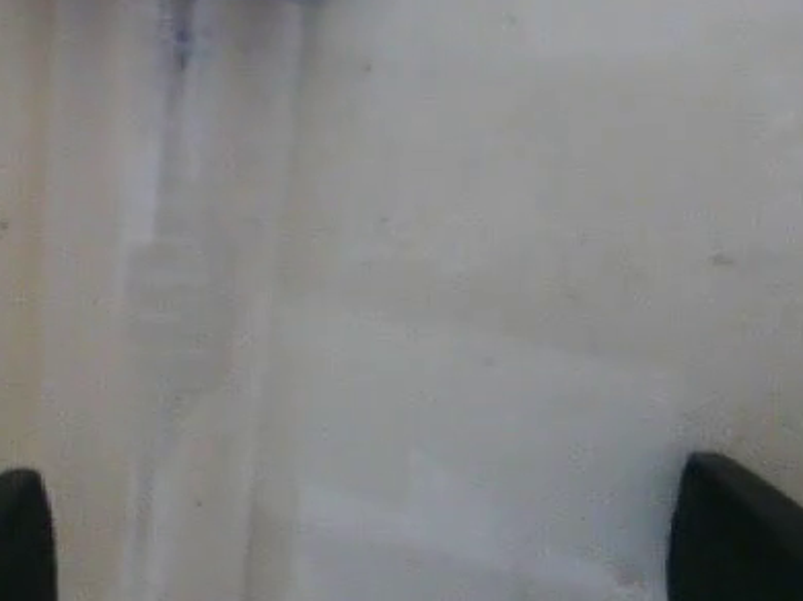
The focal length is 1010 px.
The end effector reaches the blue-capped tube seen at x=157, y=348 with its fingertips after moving 2.9 centimetres to the left, 1.1 centimetres up and 2.8 centimetres forward.
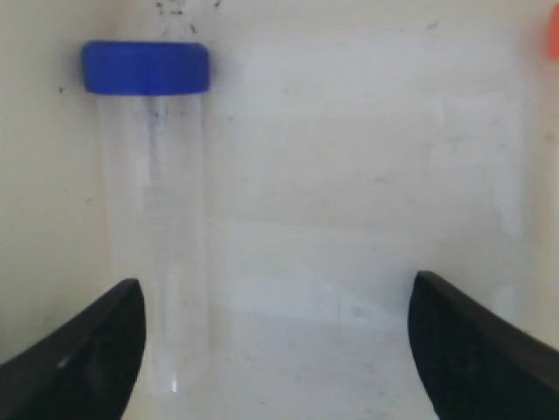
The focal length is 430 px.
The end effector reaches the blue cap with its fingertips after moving 3.3 centimetres to the left, 6.2 centimetres up and 1.6 centimetres forward.
